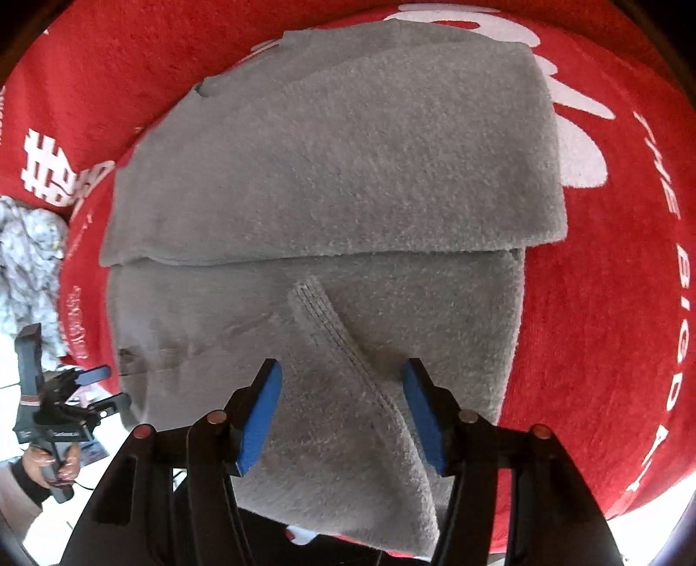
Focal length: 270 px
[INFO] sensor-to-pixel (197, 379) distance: 17.3 centimetres
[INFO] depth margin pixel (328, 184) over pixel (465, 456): 7.3 centimetres
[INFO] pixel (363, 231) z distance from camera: 12.5 centimetres
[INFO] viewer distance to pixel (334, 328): 13.7 centimetres
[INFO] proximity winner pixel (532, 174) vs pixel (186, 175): pixel (532, 174)
